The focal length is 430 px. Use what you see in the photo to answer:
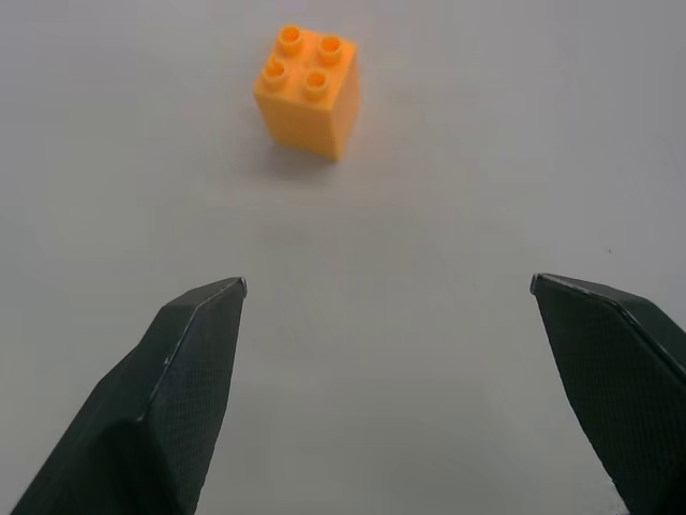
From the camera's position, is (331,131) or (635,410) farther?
(331,131)

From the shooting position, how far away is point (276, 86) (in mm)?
147

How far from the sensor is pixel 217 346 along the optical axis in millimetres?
81

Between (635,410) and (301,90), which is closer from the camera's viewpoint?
(635,410)

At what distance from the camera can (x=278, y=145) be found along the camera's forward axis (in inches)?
6.94

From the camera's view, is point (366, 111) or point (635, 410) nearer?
point (635, 410)

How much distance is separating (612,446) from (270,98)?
13.9 centimetres

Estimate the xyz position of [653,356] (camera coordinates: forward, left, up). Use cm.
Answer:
(6.2, -4.6, -1.5)

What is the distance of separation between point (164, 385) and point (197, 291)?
0.097ft

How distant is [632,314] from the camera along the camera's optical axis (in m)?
0.067

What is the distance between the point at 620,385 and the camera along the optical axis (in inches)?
2.78

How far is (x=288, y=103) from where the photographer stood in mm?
149

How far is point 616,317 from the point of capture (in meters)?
0.069

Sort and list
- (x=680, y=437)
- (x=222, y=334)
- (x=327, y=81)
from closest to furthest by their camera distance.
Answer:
1. (x=680, y=437)
2. (x=222, y=334)
3. (x=327, y=81)

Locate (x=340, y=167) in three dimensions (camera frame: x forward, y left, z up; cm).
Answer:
(17.1, 0.1, 3.7)

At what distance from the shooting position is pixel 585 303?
0.079m

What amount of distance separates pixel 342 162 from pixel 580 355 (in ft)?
0.383

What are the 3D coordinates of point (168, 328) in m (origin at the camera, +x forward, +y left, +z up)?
(0.068, 0.028, -0.011)

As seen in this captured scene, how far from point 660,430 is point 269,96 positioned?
0.141 metres

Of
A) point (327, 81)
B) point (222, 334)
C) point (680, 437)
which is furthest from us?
point (327, 81)

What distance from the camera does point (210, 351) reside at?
0.077m
